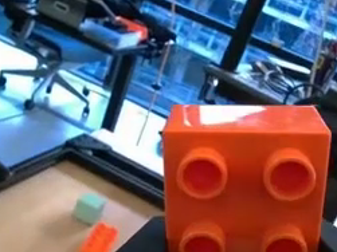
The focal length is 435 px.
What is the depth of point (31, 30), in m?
3.09
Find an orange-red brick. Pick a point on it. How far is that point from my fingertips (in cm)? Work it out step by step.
Where the fingertips would meet: at (236, 243), depth: about 11.0 cm
Orange-red brick: at (246, 244), depth: about 9.0 cm
Forward = object depth - fingertip depth = 9.0 - 11.0 = -2.0 cm
Right of the fingertips: about 0.0 cm
Down from the fingertips: about -0.3 cm
Distance = sqrt(forward^2 + right^2 + down^2) = sqrt((-2.0)^2 + 0.0^2 + (-0.3)^2) = 2.0 cm
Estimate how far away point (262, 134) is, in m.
0.08
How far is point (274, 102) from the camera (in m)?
1.12
